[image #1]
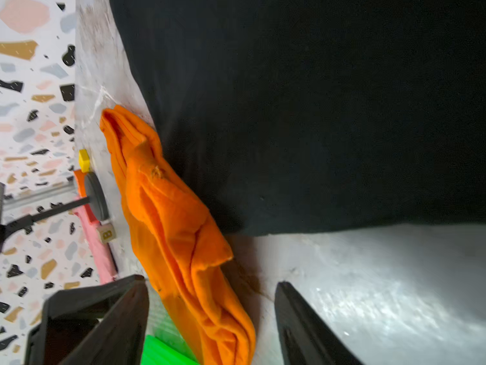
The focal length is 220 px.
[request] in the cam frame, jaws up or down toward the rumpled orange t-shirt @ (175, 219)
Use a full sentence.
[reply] To point right at the rumpled orange t-shirt @ (175, 219), the image-frame shift for the gripper is up.
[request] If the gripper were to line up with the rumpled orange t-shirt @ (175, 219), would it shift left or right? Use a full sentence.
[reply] Aligning the TCP with the rumpled orange t-shirt @ (175, 219) requires a shift to the left.
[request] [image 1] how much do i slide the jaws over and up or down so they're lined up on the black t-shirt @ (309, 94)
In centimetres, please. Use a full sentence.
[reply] The in-plane displacement between the gripper axis and the black t-shirt @ (309, 94) amounts to 3.3cm to the right and 7.6cm up.
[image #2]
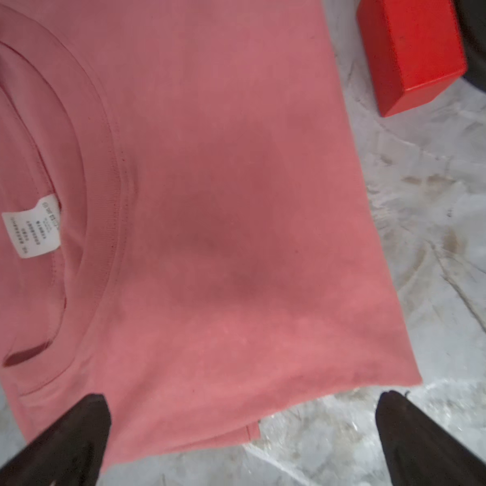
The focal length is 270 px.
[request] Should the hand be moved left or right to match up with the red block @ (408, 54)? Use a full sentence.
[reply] To center on the red block @ (408, 54), the arm must translate right.
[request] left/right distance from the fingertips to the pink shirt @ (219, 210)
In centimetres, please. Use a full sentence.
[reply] The left-right offset of the pink shirt @ (219, 210) with respect to the end effector is 1.4cm to the left.
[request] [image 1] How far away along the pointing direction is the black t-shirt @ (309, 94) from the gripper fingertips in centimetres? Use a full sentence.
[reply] Along the tool axis, the black t-shirt @ (309, 94) sits beyond the tool tip by 1.5cm.
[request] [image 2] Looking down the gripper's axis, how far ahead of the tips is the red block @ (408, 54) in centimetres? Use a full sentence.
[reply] The along-axis distance from the fingertips to the red block @ (408, 54) works out to 8.8cm.
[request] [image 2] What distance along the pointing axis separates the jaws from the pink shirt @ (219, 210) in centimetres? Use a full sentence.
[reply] The gripper's remaining advance to be level with the pink shirt @ (219, 210) is 7.7cm.
